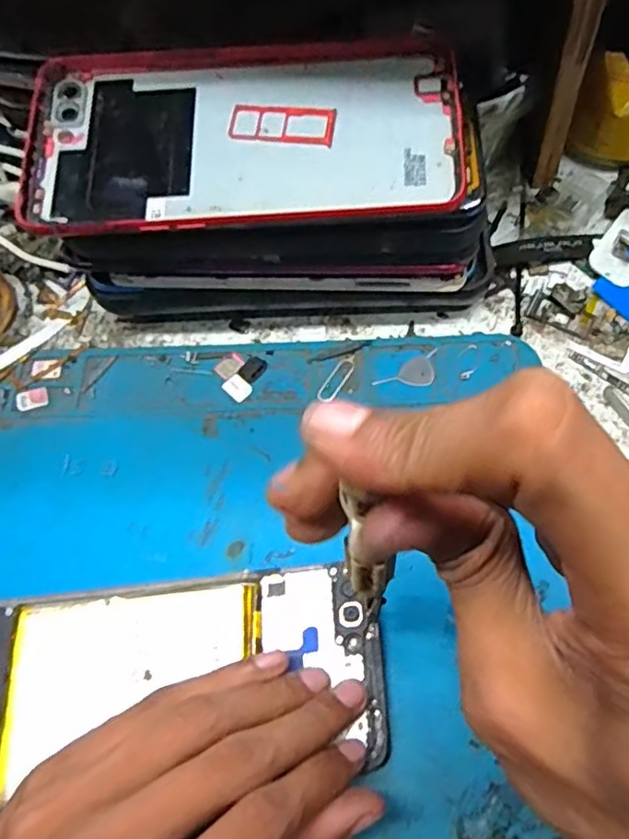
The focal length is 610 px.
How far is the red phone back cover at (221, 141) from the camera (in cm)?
22.2
